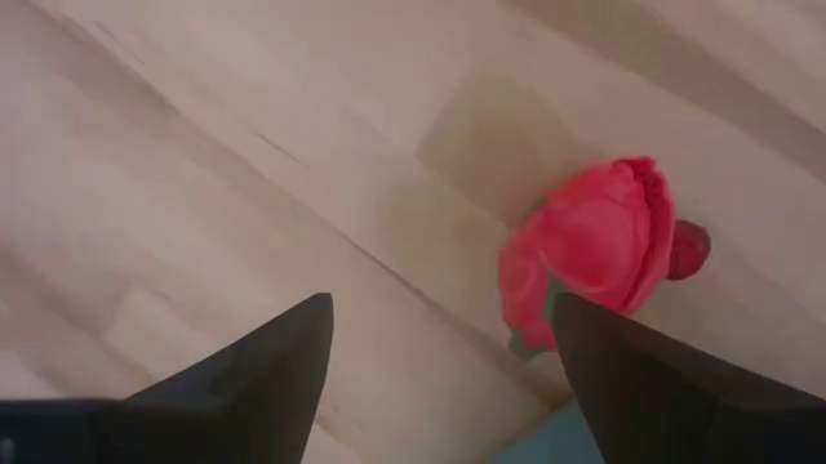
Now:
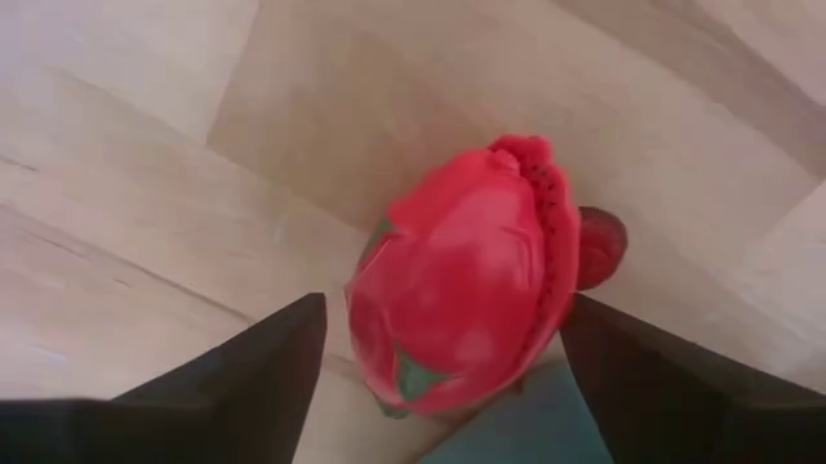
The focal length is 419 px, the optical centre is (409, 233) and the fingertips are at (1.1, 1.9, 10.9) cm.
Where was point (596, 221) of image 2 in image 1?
[686, 226]
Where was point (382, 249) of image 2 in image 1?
[539, 216]
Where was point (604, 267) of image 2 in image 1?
[691, 261]
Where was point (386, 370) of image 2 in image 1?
[535, 295]
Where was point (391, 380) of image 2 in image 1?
[539, 303]
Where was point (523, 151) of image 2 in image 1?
[636, 165]
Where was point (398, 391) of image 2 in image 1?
[541, 315]
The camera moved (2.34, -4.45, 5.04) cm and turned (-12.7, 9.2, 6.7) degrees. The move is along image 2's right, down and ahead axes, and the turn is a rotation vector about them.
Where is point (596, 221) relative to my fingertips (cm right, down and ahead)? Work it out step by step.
In image 1: (686, 226)
Lens distortion: small
Corrected for the turn = (686, 226) rotated by (12.7, -9.2, -6.7) degrees = (598, 109)
Disparity in y = 109 - 221 = -112 px
Pixels from centre = 109 - 233 = -124 px
Depth = (focal length * move down - pixels from centre * move ahead) / disparity = (419 * (-4.45) - (-124) * 5.04) / (-112) = (-1864.55 - (-624.96)) / (-112) = -1239.59 / (-112) = 11.1 cm
Right of the camera = (x - centre x) * depth / focal length = (596 - 409) * 11.1 / 419 = 5.0 cm
Down from the camera = (y - centre y) * depth / focal length = (221 - 233) * 11.1 / 419 = -0.3 cm
From the fingertips = (right, down, depth) - fingertips = (5.0, -0.3, 11.1) - (1.1, 1.9, 10.9) = (3.9, -2.2, 0.2) cm
Would the fingertips close on that exact spot? no
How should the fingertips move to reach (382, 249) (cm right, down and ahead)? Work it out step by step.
In image 1: (539, 216)
Lens distortion: small
Corrected for the turn = (539, 216) rotated by (12.7, -9.2, -6.7) degrees = (463, 111)
Disparity in y = 111 - 249 = -138 px
Pixels from centre = 111 - 233 = -122 px
Depth = (focal length * move down - pixels from centre * move ahead) / disparity = (419 * (-4.45) - (-122) * 5.04) / (-138) = (-1864.55 - (-614.88)) / (-138) = -1249.67 / (-138) = 9.1 cm
Right of the camera = (x - centre x) * depth / focal length = (382 - 409) * 9.1 / 419 = -0.6 cm
Down from the camera = (y - centre y) * depth / focal length = (249 - 233) * 9.1 / 419 = 0.3 cm
From the fingertips = (right, down, depth) - fingertips = (-0.6, 0.3, 9.1) - (1.1, 1.9, 10.9) = (-1.7, -1.6, -1.8) cm
Would the fingertips close on that exact spot? no
